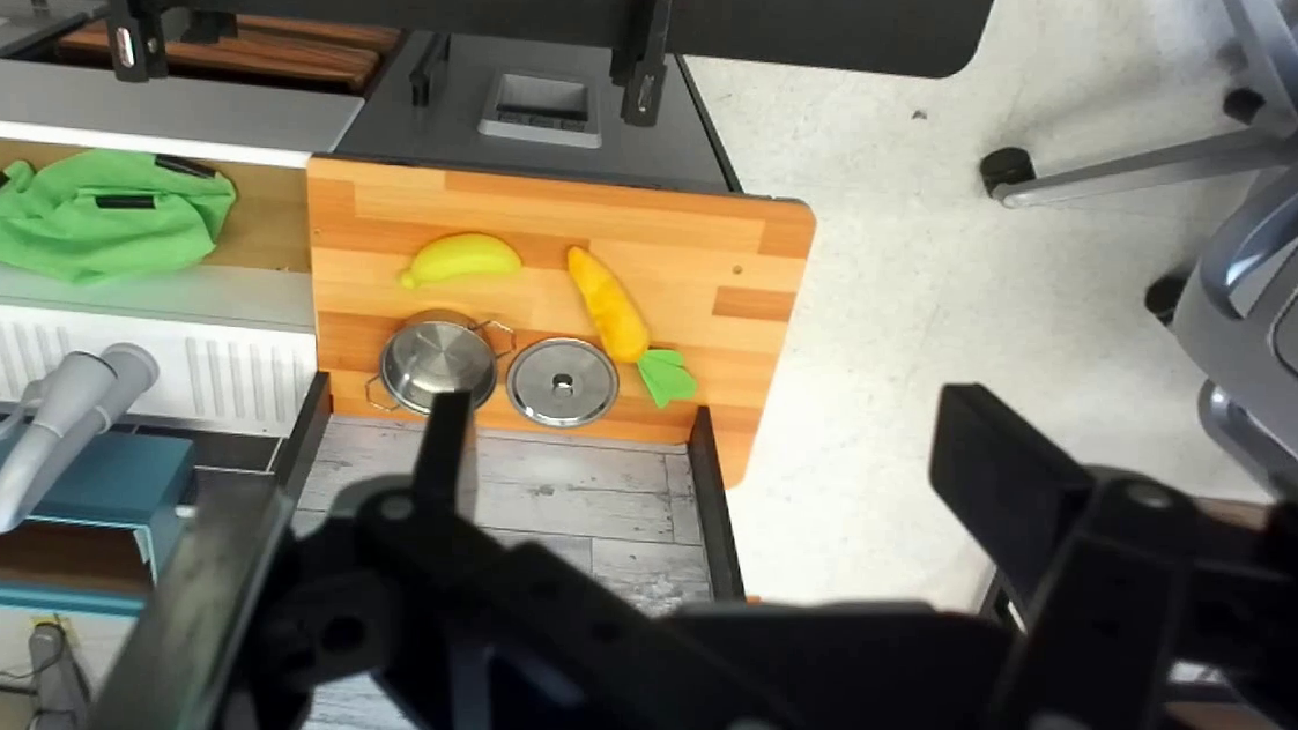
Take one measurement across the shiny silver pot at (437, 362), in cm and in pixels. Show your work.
True span ~ 10.0 cm
Edges: (381, 356), (497, 368)
Span in pixels = sqrt((497 - 381)**2 + (368 - 356)**2) = 117 px
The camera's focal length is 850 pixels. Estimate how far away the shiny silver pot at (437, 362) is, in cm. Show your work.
Depth = focal length * true span / span in pixels = 850 * 10.0 / 117 = 72.6 cm
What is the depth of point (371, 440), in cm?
75.7
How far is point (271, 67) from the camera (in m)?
0.85
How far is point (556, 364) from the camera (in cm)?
73.0
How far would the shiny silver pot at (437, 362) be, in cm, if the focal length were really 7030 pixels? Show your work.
Depth = focal length * true span / span in pixels = 7030 * 10.0 / 117 = 600.9 cm
